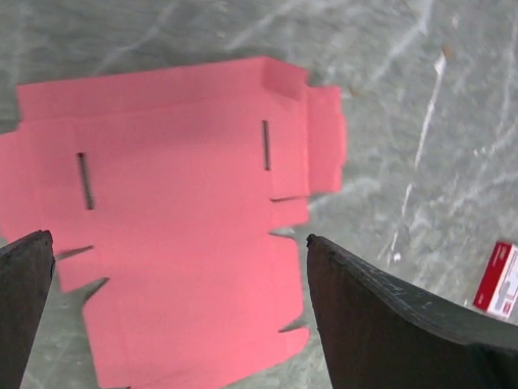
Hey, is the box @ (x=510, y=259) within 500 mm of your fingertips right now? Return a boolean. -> True
